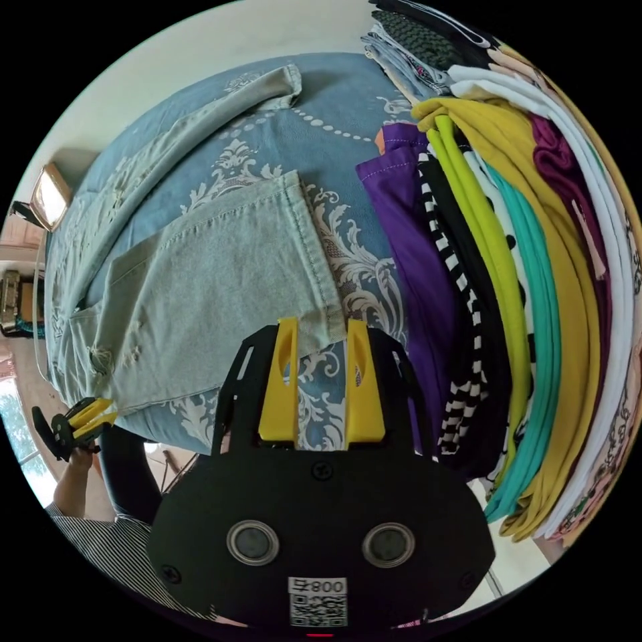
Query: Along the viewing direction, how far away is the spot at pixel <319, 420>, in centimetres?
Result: about 26.2 centimetres
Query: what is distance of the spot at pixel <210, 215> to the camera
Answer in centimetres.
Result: about 23.9 centimetres
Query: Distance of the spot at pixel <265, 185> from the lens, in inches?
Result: about 9.4 inches
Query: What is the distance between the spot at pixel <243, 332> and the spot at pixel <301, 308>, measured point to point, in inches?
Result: about 3.5 inches
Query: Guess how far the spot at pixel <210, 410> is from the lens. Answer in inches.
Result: about 10.4 inches
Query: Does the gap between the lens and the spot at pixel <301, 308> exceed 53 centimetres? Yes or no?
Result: no
